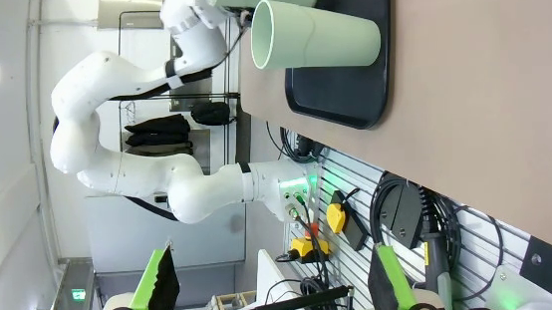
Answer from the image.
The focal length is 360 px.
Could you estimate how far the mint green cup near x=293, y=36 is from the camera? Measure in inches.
Estimated at 15.9 in.
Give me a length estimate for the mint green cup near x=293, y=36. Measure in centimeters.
Around 17.4 cm long.
